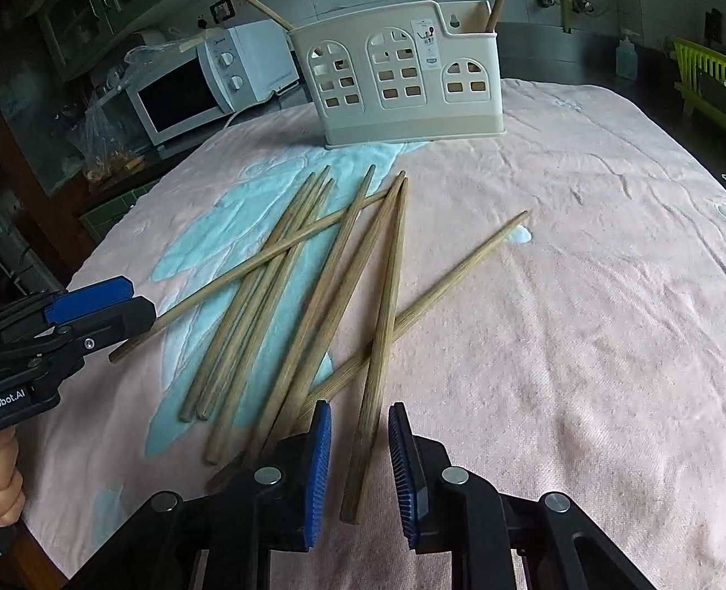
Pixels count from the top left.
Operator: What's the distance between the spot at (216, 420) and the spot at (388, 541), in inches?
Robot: Somewhere around 4.0 inches.
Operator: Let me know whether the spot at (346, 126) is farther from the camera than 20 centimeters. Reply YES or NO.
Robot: YES
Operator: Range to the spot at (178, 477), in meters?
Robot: Looks like 0.131 meters.
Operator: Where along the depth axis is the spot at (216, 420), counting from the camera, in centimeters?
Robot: Close to 15.0 centimeters.
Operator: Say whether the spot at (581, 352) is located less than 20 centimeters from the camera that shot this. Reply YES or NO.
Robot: YES
